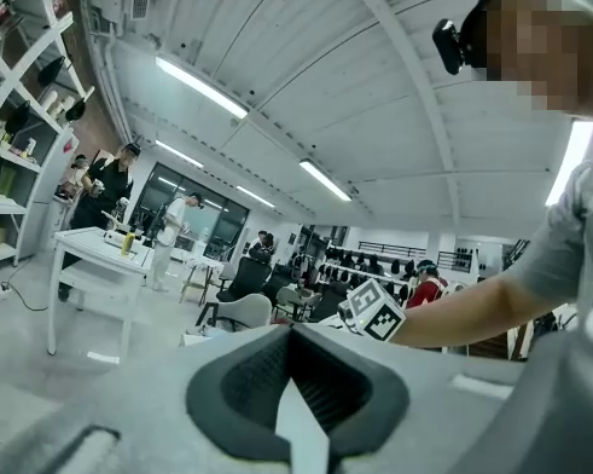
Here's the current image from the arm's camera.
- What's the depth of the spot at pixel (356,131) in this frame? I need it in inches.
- 82.4 inches
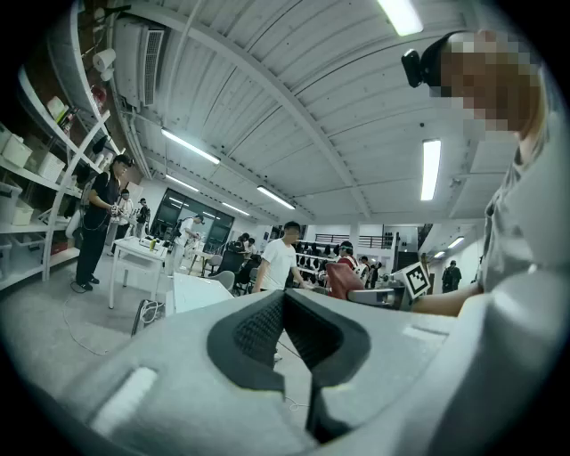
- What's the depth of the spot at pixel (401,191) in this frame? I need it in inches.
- 88.8 inches
